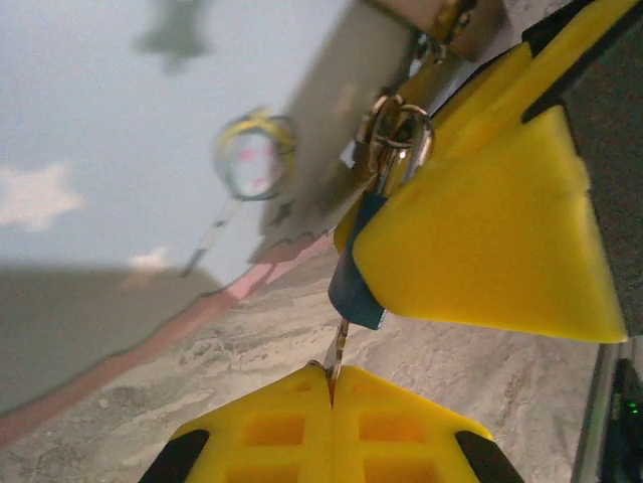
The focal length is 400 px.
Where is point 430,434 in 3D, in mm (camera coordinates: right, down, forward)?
(17, 31, 63)

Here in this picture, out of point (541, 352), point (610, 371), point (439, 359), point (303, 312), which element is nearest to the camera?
point (303, 312)

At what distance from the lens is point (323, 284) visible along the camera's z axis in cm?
19.9

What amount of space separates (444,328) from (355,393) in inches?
7.62

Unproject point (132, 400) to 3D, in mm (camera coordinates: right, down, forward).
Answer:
(-63, 51, 126)

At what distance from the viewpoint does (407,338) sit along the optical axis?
0.744 feet

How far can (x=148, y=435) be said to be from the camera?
12.6cm

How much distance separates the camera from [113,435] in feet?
0.392

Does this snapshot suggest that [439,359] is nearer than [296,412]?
No

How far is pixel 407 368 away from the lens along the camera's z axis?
0.713ft

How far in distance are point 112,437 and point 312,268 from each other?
0.109 meters

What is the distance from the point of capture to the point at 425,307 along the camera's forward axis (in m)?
0.073

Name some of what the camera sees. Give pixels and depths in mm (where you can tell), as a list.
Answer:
- key [339,347]
- blue padlock [358,282]: 81 mm

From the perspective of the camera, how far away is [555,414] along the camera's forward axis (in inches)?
12.32

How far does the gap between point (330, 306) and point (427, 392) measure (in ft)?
0.264

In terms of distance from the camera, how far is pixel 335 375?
84 millimetres

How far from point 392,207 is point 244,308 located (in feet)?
0.358

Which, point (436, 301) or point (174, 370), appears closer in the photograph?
point (436, 301)
